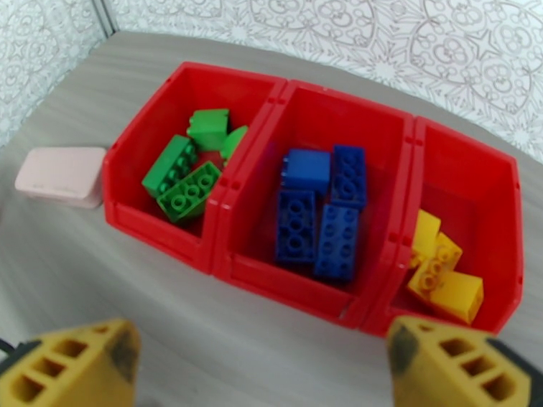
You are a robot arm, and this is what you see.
Measured at the fingertips, my distance to the small blue brick near (297, 206) is 17.6cm.
On the wrist cam picture, the green studded brick near (210, 124) is away from where the fingers aim, vertically, by 0.7cm up.
The yellow brick near (457, 295) lies ahead of the gripper tips, along the gripper axis, by 7.2cm.
